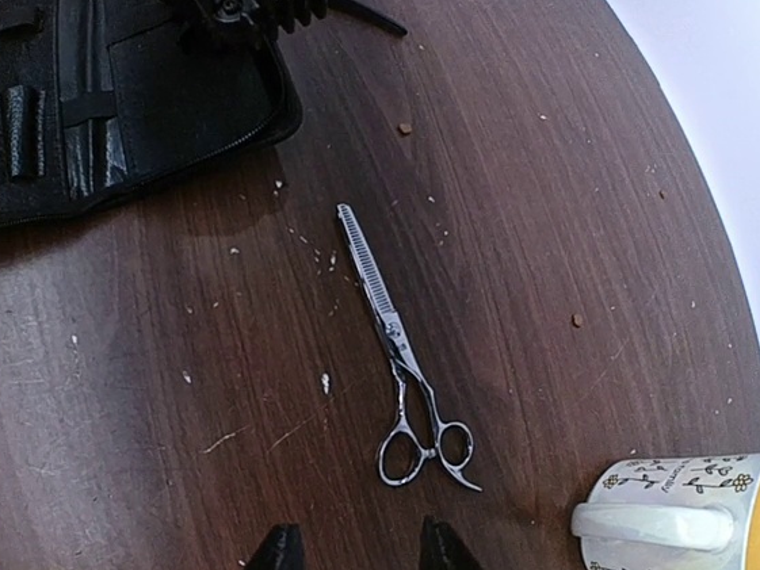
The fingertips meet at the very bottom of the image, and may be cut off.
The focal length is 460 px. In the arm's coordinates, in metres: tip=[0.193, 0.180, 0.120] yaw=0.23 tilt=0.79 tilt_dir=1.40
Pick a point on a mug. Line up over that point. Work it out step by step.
Mug: pixel (680, 530)
Where the gripper would land: (271, 490)
Offset right in the image ≈ 0.155 m
Offset up in the image ≈ -0.030 m
Image right, in the arm's axes = (cos(yaw), sin(yaw)) = (cos(0.23), sin(0.23)) = (0.974, 0.228)
Image up, in the arm's axes = (-sin(yaw), cos(yaw)) = (-0.228, 0.974)
Move = offset right · image right + offset up · image up = 0.155 · (0.974, 0.228) + (-0.030) · (-0.228, 0.974) = (0.158, 0.006) m
Goal = tip + move = (0.193, 0.180) + (0.158, 0.006) = (0.351, 0.186) m
Distance to move = √(0.158² + 0.006²) = 0.158 m
Lined up already (within 0.02 m)? 0.158 ≥ 0.02, so no
